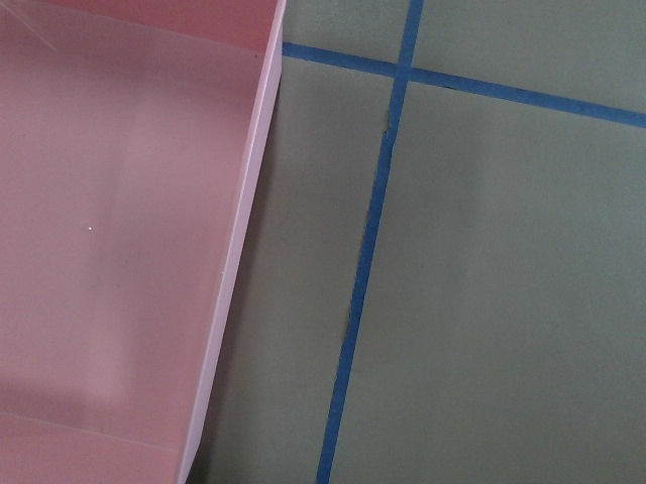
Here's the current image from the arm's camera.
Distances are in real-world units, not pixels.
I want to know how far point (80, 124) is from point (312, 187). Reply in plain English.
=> Somewhere around 0.177 m.
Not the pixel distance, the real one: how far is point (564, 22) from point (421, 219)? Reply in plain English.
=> Just about 0.183 m.
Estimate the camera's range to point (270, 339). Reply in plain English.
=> Estimated at 0.352 m.
